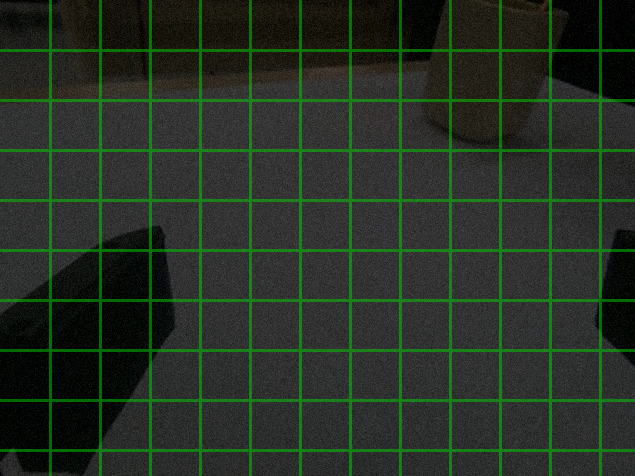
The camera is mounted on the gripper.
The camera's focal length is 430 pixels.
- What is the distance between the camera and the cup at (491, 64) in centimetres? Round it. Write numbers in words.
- Thirty-four centimetres
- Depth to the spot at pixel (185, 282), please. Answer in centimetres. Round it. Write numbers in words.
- Twenty-one centimetres
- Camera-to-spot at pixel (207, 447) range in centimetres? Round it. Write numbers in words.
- Fifteen centimetres
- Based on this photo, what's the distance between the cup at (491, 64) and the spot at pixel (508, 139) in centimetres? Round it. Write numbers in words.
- Nine centimetres
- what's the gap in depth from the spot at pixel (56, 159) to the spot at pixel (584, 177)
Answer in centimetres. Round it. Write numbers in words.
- Six centimetres
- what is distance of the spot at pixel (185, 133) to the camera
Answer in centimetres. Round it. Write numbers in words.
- Thirty-four centimetres
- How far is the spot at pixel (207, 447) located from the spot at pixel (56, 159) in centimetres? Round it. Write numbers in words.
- Twenty-three centimetres
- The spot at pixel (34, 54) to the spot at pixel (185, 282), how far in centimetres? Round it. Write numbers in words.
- Two hundred ninety-nine centimetres
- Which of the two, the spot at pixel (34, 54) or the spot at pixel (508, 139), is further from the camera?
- The spot at pixel (34, 54)
